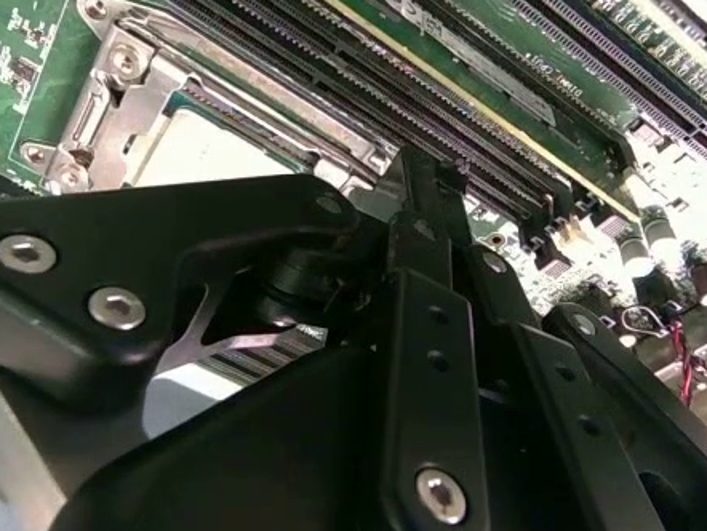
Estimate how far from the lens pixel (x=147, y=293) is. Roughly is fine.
About 0.08 meters.
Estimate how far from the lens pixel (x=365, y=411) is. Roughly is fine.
About 0.08 meters.
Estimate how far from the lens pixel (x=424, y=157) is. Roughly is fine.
About 0.15 meters.
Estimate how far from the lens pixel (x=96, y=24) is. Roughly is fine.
About 0.15 meters.
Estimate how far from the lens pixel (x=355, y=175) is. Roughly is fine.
About 0.17 meters.
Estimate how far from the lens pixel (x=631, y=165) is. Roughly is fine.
About 0.15 meters.
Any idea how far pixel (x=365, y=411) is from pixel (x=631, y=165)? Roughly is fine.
Roughly 0.10 meters in a straight line.
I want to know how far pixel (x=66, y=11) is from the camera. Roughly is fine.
0.15 meters.
